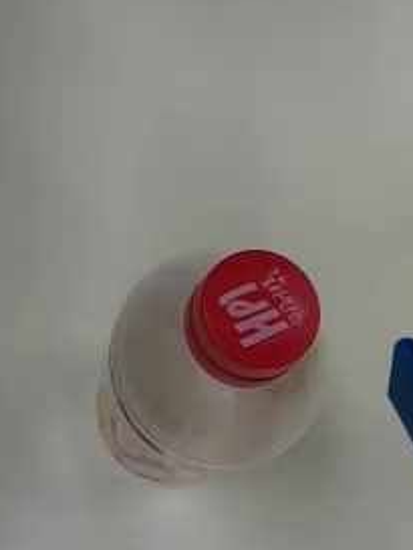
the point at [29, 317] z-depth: 0.40 m
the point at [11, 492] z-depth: 0.38 m
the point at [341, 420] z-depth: 0.42 m
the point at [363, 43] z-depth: 0.49 m
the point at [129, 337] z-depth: 0.25 m
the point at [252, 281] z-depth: 0.20 m
